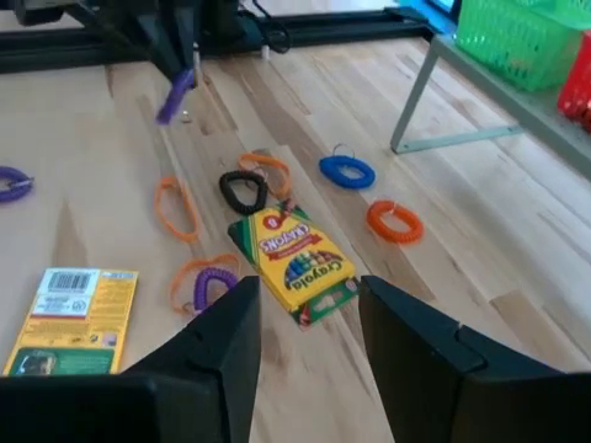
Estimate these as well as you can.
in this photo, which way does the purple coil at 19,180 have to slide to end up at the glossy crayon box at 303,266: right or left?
right
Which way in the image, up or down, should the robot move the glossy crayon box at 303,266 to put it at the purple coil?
up
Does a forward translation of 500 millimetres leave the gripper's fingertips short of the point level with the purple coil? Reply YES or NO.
NO
